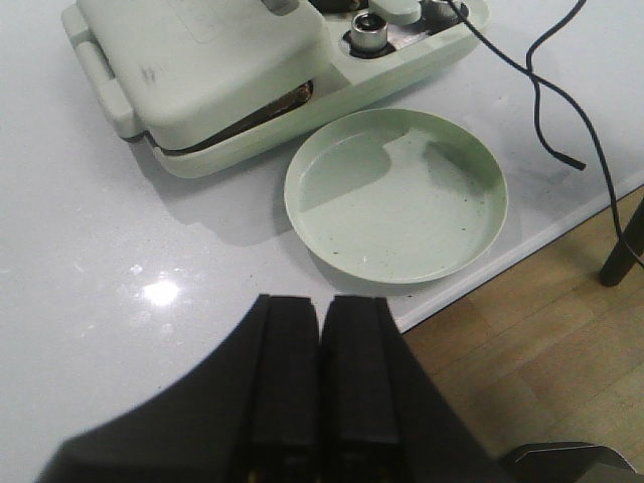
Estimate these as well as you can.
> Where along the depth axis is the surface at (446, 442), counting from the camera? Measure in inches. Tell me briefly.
It's about 2.8 inches away.
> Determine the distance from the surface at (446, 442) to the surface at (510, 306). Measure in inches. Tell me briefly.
Around 47.7 inches.
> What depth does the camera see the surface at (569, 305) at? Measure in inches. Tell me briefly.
Depth: 46.5 inches.
